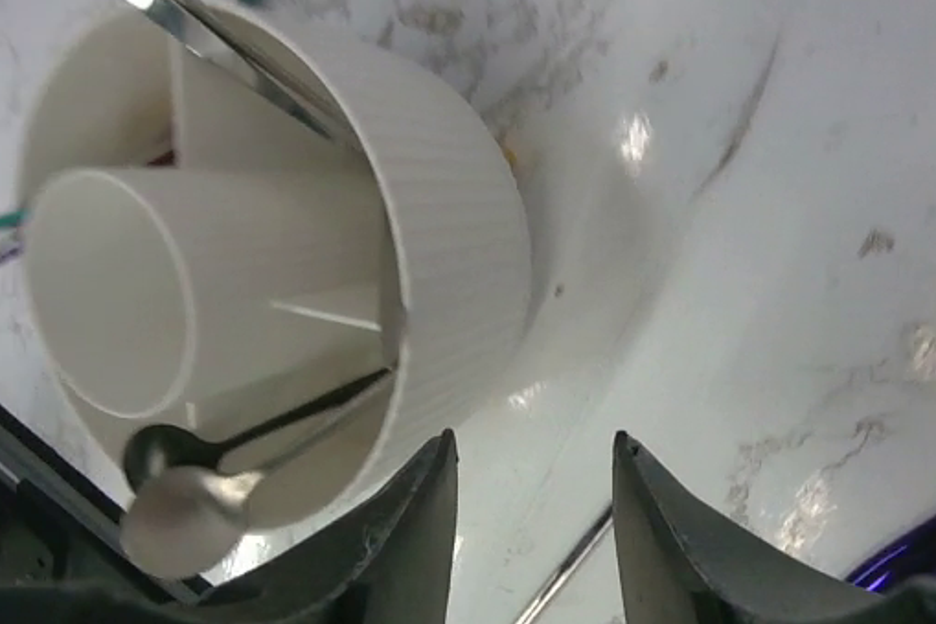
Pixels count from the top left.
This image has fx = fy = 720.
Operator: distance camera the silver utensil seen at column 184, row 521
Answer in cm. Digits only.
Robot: 19.5
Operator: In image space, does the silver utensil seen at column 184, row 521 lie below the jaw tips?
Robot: yes
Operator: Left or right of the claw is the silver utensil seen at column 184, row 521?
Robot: left
